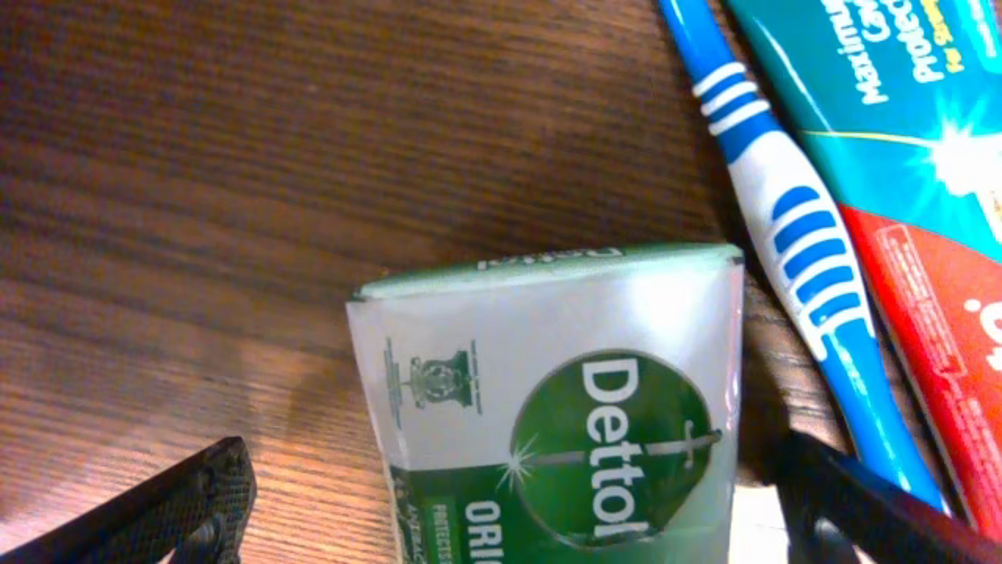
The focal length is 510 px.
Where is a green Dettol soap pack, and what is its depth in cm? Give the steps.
Position in the image: (551, 367)
Edges: (370, 404), (738, 404)
Span in the image = 738 - 370 = 368 px
Real span ~ 5.3 cm
Depth = focal length * real span / span in the image = 510 * 5.3 / 368 = 7.3 cm
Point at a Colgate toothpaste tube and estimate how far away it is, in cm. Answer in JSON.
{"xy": [882, 65], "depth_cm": 7.8}
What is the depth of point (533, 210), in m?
0.093
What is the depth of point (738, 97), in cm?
8.3
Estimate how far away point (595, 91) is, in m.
0.089
